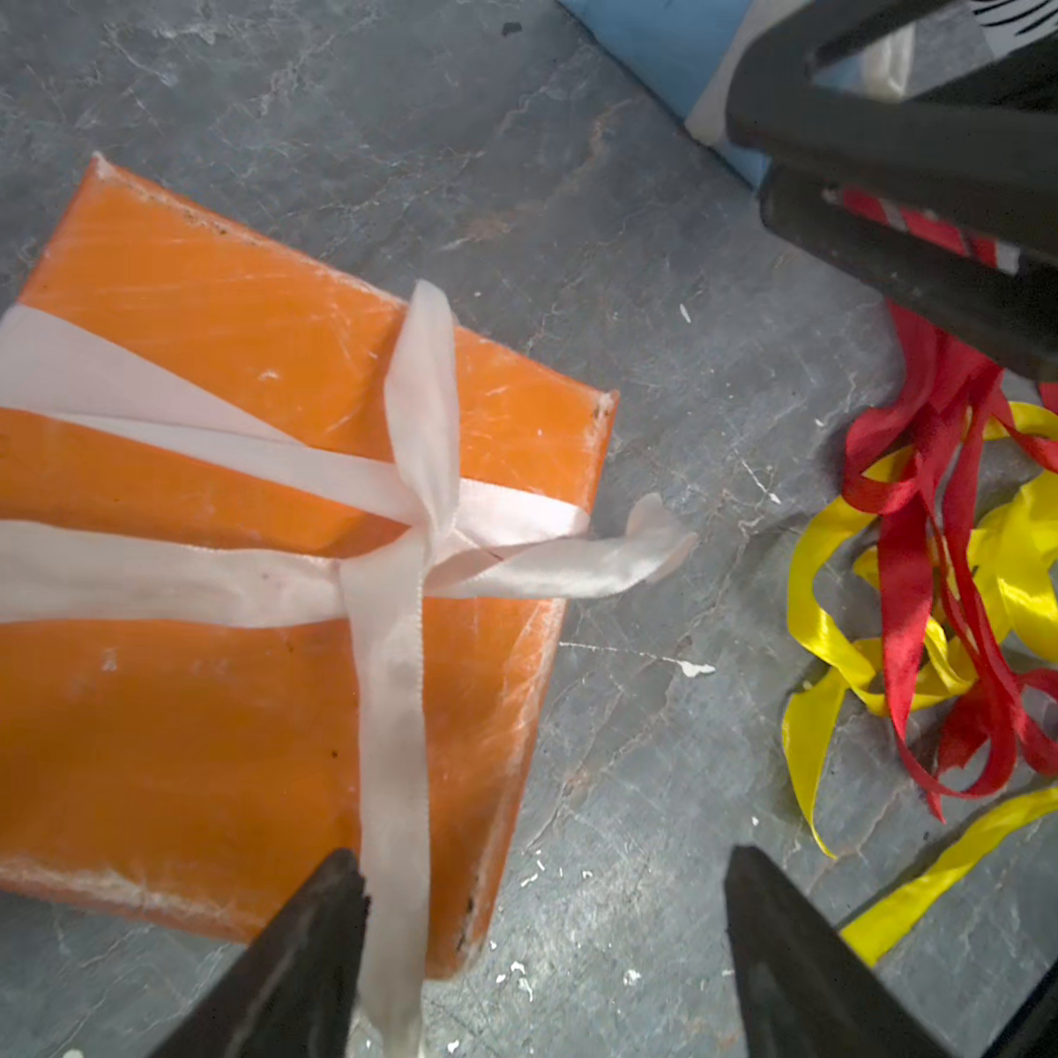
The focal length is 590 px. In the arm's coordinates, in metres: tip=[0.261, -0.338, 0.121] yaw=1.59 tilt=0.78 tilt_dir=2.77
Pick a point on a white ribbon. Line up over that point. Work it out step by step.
White ribbon: pixel (486, 541)
Spot straight below the gripper: (486, 826)
Offset right in the picture: about -0.003 m
Offset up in the picture: about 0.057 m
Picture right, in the arm's axes = (cos(yaw), sin(yaw)) = (cos(1.59), sin(1.59)) = (-0.019, 1.000)
Picture up, in the arm's axes = (-sin(yaw), cos(yaw)) = (-1.000, -0.019)
Move = offset right * picture right + offset up * picture up = -0.003 * (-0.019, 1.000) + 0.057 * (-1.000, -0.019) = (-0.057, -0.004) m
Goal = tip + move = (0.261, -0.338) + (-0.057, -0.004) = (0.204, -0.342) m
Distance to move = sqrt((-0.057)^2 + (-0.004)^2) = 0.057 m
Lined up before the move (within 0.02 m)? 0.057 >= 0.02, so no
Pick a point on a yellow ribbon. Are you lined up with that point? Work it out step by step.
Yellow ribbon: pixel (1020, 538)
Spot straight below the gripper: (486, 826)
Offset right in the picture: about 0.283 m
Offset up in the picture: about 0.094 m
Picture right, in the arm's axes = (cos(yaw), sin(yaw)) = (cos(1.59), sin(1.59)) = (-0.019, 1.000)
Picture up, in the arm's axes = (-sin(yaw), cos(yaw)) = (-1.000, -0.019)
Move = offset right * picture right + offset up * picture up = 0.283 * (-0.019, 1.000) + 0.094 * (-1.000, -0.019) = (-0.099, 0.281) m
Goal = tip + move = (0.261, -0.338) + (-0.099, 0.281) = (0.162, -0.057) m
Distance to move = sqrt((-0.099)^2 + 0.281^2) = 0.298 m
Lined up (within 0.02 m)? 0.298 >= 0.02, so no
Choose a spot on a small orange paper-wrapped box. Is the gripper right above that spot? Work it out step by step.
Small orange paper-wrapped box: pixel (115, 765)
Spot straight below the gripper: (486, 826)
Offset right in the picture: about -0.070 m
Offset up in the picture: about 0.014 m
Picture right, in the arm's axes = (cos(yaw), sin(yaw)) = (cos(1.59), sin(1.59)) = (-0.019, 1.000)
Picture up, in the arm's axes = (-sin(yaw), cos(yaw)) = (-1.000, -0.019)
Move = offset right * picture right + offset up * picture up = -0.070 * (-0.019, 1.000) + 0.014 * (-1.000, -0.019) = (-0.013, -0.070) m
Goal = tip + move = (0.261, -0.338) + (-0.013, -0.070) = (0.248, -0.408) m
Distance to move = sqrt((-0.013)^2 + (-0.070)^2) = 0.071 m
Lined up (within 0.02 m)? 0.071 >= 0.02, so no
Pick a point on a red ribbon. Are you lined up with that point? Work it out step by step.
Red ribbon: pixel (949, 398)
Spot straight below the gripper: (486, 826)
Offset right in the picture: about 0.244 m
Offset up in the picture: about 0.155 m
Picture right, in the arm's axes = (cos(yaw), sin(yaw)) = (cos(1.59), sin(1.59)) = (-0.019, 1.000)
Picture up, in the arm's axes = (-sin(yaw), cos(yaw)) = (-1.000, -0.019)
Move = offset right * picture right + offset up * picture up = 0.244 * (-0.019, 1.000) + 0.155 * (-1.000, -0.019) = (-0.160, 0.241) m
Goal = tip + move = (0.261, -0.338) + (-0.160, 0.241) = (0.101, -0.097) m
Distance to move = sqrt((-0.160)^2 + 0.241^2) = 0.289 m
Lined up (within 0.02 m)? 0.289 >= 0.02, so no
